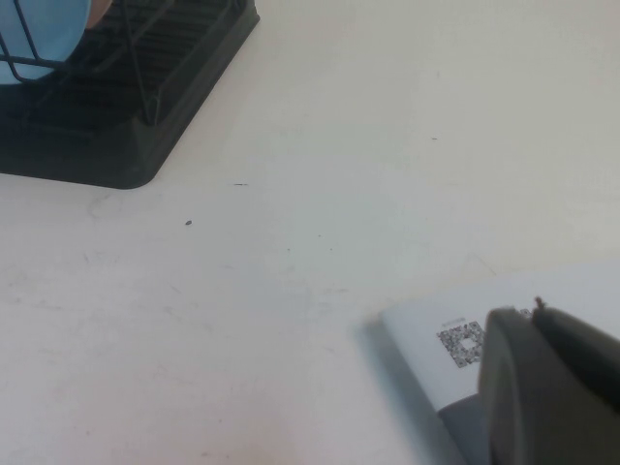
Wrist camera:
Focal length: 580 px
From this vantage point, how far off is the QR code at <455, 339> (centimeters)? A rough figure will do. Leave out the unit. 26
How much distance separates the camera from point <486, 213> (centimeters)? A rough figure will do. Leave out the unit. 35
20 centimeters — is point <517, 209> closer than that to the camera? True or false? false
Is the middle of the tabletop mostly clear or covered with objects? Mostly clear
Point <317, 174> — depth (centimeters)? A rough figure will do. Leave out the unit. 38
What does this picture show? A pale, lightly marked tabletop with part of a black rack holding a light blue round item at the top left, and a white object with a QR code partly behind a dark gripper at the bottom right.
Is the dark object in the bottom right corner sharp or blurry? Blurry
